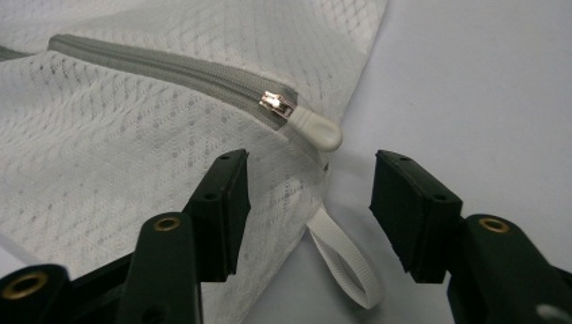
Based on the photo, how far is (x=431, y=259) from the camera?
7.1 centimetres

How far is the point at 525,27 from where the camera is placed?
168 mm

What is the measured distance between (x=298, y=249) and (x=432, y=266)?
46 mm

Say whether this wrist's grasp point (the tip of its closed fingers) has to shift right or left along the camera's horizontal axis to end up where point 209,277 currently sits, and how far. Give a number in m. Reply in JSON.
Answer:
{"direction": "left", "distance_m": 0.026}

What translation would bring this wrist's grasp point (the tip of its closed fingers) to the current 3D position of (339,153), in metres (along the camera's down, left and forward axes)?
(-0.010, -0.015, 0.019)

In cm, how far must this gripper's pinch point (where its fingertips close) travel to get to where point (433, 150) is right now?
6.1

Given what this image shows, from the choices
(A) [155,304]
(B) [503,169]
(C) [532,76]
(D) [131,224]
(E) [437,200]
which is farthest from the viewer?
(C) [532,76]

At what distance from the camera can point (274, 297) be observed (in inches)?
4.16

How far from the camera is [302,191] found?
0.323 ft

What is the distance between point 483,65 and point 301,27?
0.324ft

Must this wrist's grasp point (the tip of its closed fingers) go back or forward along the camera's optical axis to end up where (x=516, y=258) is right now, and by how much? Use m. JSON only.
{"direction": "back", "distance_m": 0.056}

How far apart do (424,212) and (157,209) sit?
0.08m

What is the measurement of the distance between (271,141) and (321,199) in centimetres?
2.7

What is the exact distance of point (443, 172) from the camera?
124 mm

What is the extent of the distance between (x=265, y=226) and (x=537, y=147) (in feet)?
0.41

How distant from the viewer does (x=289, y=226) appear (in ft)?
0.31

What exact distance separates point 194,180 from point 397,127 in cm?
9.3

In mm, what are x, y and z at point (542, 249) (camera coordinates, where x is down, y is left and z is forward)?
(32, -95, 107)

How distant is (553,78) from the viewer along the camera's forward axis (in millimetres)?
148

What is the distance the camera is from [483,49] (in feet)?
0.53

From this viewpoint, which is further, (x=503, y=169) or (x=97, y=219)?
(x=503, y=169)

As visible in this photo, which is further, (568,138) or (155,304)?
(568,138)

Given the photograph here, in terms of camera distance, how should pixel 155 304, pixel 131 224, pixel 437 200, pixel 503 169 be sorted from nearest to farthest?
pixel 155 304 → pixel 437 200 → pixel 131 224 → pixel 503 169

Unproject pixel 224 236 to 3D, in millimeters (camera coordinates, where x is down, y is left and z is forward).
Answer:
(17, 14, 68)

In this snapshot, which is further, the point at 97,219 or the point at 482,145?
the point at 482,145

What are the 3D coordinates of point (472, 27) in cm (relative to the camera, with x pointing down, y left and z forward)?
(-7.8, -10.9, 16.9)

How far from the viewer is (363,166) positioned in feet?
0.42
